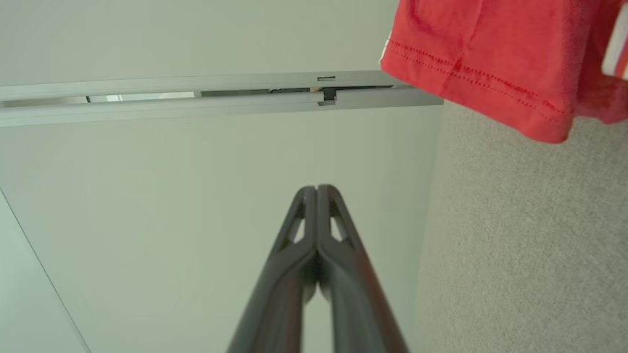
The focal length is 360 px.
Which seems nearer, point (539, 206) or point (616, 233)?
point (616, 233)

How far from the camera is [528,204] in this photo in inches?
7.82

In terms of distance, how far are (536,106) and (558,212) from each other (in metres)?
0.071

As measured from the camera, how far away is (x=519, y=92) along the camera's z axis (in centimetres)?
13.9

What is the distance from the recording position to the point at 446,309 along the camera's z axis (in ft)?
1.049

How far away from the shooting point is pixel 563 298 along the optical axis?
0.177m

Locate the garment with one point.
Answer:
[509, 9]

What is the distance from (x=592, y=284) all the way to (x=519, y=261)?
49mm

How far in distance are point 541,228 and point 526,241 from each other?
0.59 inches

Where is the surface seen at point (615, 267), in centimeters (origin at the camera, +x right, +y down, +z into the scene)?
(12.4, 3.8, 14.8)

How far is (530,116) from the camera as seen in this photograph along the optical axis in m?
0.137

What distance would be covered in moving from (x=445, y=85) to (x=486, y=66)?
0.073 ft

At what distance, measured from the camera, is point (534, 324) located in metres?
0.199

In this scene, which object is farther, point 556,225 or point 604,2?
point 556,225

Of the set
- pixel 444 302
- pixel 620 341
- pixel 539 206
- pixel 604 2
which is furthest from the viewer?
pixel 444 302

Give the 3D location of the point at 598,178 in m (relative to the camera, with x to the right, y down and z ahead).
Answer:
(0.121, 0.001, 0.152)

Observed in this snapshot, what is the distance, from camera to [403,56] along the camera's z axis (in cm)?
18.4

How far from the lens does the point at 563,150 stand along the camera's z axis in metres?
0.171
